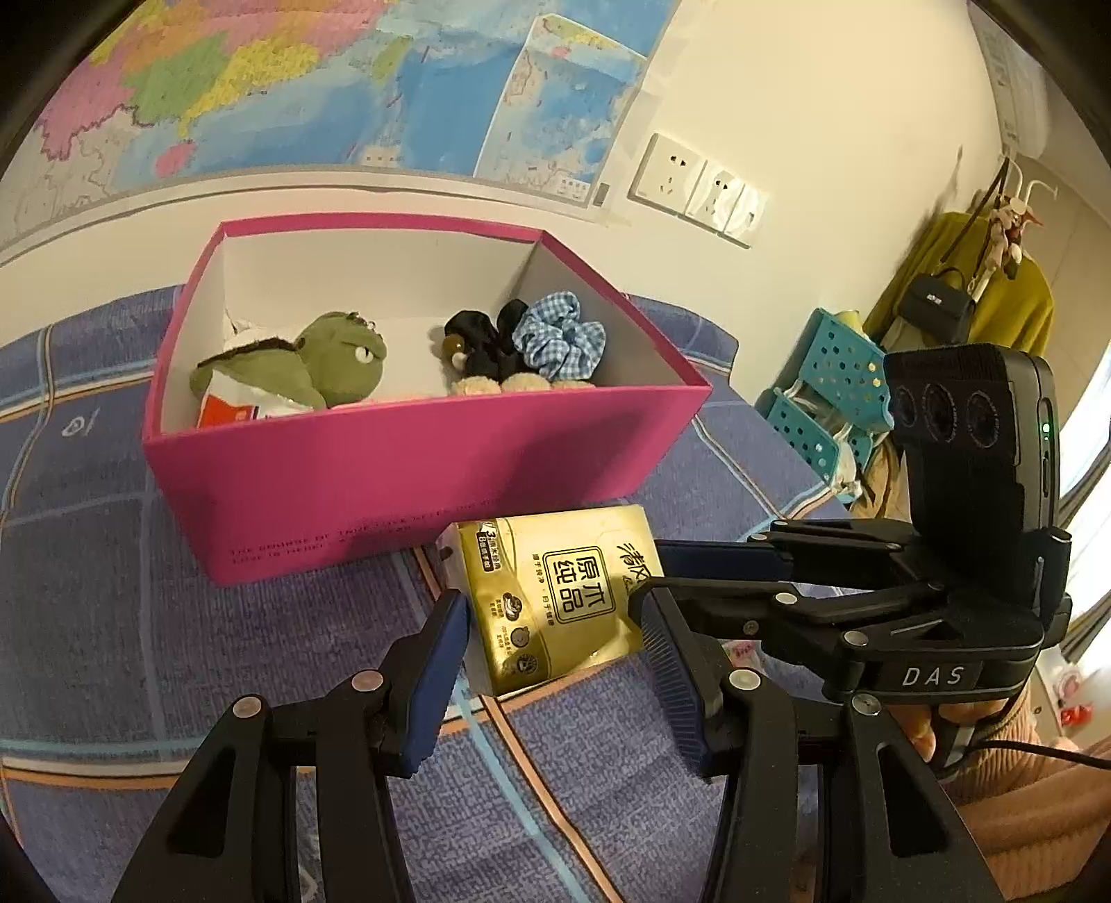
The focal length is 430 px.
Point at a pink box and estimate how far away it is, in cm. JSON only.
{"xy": [321, 487], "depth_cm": 15.3}
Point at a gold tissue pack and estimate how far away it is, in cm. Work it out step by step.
Location: (546, 584)
Endpoints: (539, 514), (575, 669)
Apparent size = sqrt((575 - 539)^2 + (669 - 514)^2) = 159 px
Physical size: about 4.9 cm
Distance = focal length * physical size / apparent size = 430 * 4.9 / 159 = 13.3 cm
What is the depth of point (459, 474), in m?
0.194
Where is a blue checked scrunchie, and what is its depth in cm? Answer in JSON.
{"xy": [561, 346], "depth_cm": 29.1}
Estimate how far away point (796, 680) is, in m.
0.240
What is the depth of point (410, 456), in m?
0.166
